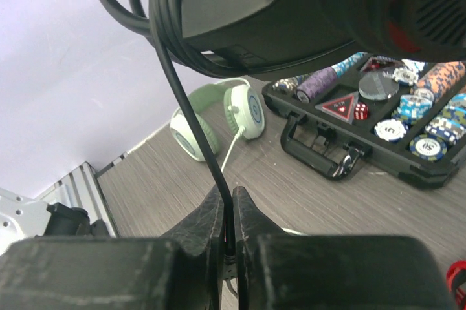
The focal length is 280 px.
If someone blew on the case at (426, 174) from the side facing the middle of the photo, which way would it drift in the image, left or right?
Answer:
right
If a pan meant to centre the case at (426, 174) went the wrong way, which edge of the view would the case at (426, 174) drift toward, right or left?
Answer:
right
